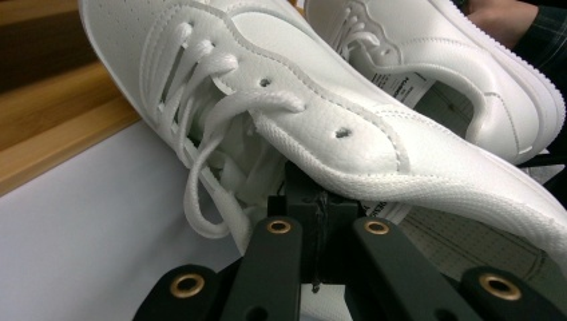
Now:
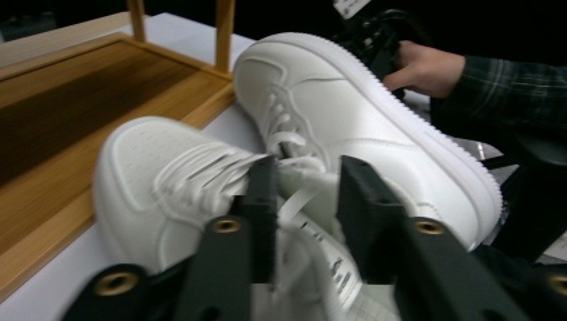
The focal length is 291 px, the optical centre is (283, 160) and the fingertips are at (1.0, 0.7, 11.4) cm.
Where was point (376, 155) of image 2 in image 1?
[449, 52]
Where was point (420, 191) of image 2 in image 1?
[488, 83]
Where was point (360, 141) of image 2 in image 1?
[434, 40]
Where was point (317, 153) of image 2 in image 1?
[391, 50]
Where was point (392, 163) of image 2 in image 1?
[463, 59]
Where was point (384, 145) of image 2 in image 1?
[457, 45]
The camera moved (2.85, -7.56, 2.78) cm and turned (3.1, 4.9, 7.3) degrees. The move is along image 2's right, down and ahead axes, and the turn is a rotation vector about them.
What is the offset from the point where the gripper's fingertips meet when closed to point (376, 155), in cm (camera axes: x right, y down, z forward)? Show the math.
Same point in image 1: (449, 52)
Lens distortion: small
Corrected for the turn = (449, 52) rotated by (-3.1, -4.9, -7.3) degrees = (402, 56)
Parallax in y = 56 - 155 = -99 px
Pixels from centre = 56 - 160 = -104 px
Depth = (focal length × move down - pixels from centre × move ahead) / parallax = (291 × (-7.56) - (-104) × 2.78) / (-99) = (-2199.96 - (-289.12)) / (-99) = -1910.84 / (-99) = 19.3 cm
Right of the camera = (x - centre x) × depth / focal length = (376 - 283) × 19.3 / 291 = 6.2 cm
Down from the camera = (y - centre y) × depth / focal length = (155 - 160) × 19.3 / 291 = -0.3 cm
Offset = (right, down, depth) - fingertips = (6.2, -0.3, 19.3) - (1.0, 0.7, 11.4) = (5.2, -1.0, 7.9) cm
If I closed now, would that point be between the fingertips? no
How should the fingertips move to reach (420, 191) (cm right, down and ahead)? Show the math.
Same point in image 1: (488, 83)
Lens distortion: small
Corrected for the turn = (488, 83) rotated by (-3.1, -4.9, -7.3) degrees = (441, 81)
Parallax in y = 81 - 191 = -110 px
Pixels from centre = 81 - 160 = -79 px
Depth = (focal length × move down - pixels from centre × move ahead) / parallax = (291 × (-7.56) - (-79) × 2.78) / (-110) = (-2199.96 - (-219.62)) / (-110) = -1980.34 / (-110) = 18.0 cm
Right of the camera = (x - centre x) × depth / focal length = (420 - 283) × 18.0 / 291 = 8.5 cm
Down from the camera = (y - centre y) × depth / focal length = (191 - 160) × 18.0 / 291 = 1.9 cm
Offset = (right, down, depth) - fingertips = (8.5, 1.9, 18.0) - (1.0, 0.7, 11.4) = (7.5, 1.2, 6.6) cm
If I closed now, would that point be between the fingertips? no
